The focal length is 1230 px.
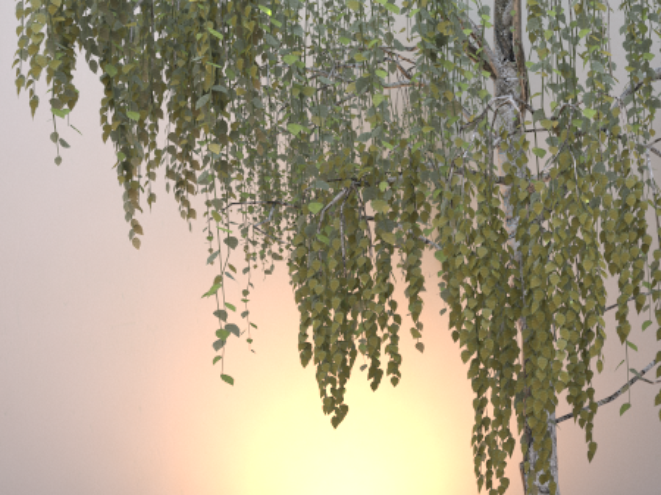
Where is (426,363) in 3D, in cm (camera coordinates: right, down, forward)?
(29, 36, 399)

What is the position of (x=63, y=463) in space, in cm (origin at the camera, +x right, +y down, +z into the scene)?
(-82, 72, 455)

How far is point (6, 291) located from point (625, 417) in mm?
2142

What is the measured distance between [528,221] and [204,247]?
218cm

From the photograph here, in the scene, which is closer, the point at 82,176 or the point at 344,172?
the point at 344,172

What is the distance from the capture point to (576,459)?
3.75 metres

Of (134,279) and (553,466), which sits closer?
(553,466)

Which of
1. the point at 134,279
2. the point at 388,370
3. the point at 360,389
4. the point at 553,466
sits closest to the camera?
the point at 388,370

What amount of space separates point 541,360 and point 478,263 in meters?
0.22

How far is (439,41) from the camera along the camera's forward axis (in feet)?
8.40

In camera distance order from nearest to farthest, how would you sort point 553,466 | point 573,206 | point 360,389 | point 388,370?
point 573,206 < point 388,370 < point 553,466 < point 360,389

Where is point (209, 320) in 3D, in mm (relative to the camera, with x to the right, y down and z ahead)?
(-368, 241, 4333)

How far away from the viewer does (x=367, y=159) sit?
2602 mm

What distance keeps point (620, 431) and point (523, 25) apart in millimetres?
1292

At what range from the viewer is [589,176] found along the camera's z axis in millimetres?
2422

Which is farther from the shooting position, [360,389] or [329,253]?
[360,389]

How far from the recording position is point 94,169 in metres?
4.54

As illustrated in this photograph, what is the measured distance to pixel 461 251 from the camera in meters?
2.22

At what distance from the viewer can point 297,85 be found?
286 cm

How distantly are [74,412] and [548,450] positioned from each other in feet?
8.51

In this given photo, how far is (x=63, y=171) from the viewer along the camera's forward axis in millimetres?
4592

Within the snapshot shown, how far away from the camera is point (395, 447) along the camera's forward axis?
4020 millimetres

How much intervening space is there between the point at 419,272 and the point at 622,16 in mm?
1588
